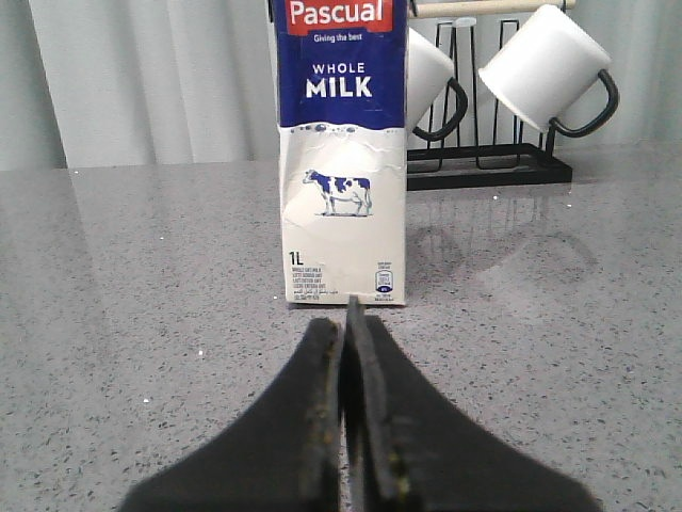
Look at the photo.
Input: Please verify whether the lens is less than 0.36 m from the spot at pixel (433, 37). (yes/no)
Output: No
Input: Compute the depth of the spot at pixel (559, 251) in camera coordinates. Measure in m.
Output: 0.388 m
Input: Need to know if the spot at pixel (493, 65) is further from the camera than the milk at (343, 160). (yes/no)
Output: Yes
Input: What's the distance to the spot at pixel (305, 443) from the camera position? Measure in m.
Output: 0.069 m
Input: Is the spot at pixel (532, 362) nearer to the point the photo was taken from than the spot at pixel (252, 280)? (yes/no)
Output: Yes
